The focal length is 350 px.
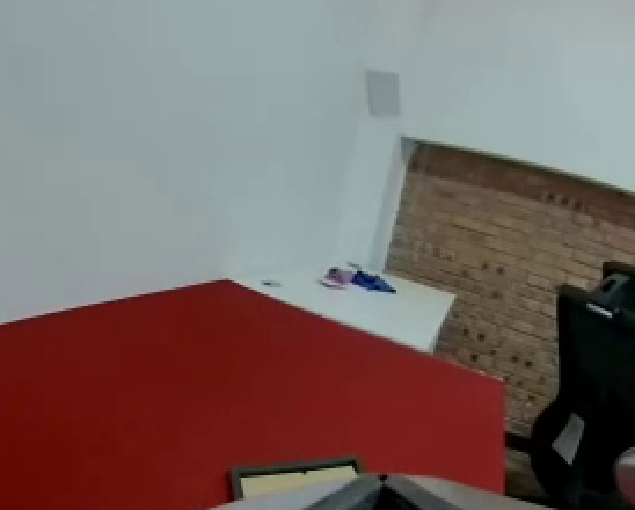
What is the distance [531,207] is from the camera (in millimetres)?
1525

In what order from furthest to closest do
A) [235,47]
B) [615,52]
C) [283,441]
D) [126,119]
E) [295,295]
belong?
[615,52] > [295,295] > [235,47] > [126,119] > [283,441]

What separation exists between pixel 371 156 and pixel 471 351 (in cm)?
111.2

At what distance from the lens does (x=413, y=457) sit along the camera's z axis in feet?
1.29

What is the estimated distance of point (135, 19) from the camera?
1.981 ft

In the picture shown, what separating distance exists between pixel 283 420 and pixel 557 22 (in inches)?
78.11

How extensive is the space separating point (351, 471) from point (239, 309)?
21.13 inches

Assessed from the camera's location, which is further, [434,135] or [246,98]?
[434,135]

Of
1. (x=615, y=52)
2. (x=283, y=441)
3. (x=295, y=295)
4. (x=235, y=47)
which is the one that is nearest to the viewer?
(x=283, y=441)

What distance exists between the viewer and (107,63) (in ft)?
1.93

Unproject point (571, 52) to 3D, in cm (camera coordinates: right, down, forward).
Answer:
(112.7, -99.9, 128.8)

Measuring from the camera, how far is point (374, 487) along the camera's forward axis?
0.09 metres

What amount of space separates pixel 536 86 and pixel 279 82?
3.900 ft

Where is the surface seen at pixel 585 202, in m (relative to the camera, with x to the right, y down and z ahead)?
(1.273, -0.294, 1.402)

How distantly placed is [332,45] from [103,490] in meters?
1.37

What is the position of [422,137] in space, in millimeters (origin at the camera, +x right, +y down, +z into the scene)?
(495, -579, 1629)

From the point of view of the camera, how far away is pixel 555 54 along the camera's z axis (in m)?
1.32

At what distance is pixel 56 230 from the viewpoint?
1.926ft

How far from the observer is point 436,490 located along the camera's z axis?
8.2 cm

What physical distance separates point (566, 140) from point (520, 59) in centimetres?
44.7

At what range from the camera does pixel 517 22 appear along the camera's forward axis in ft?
4.56

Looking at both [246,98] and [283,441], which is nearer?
[283,441]
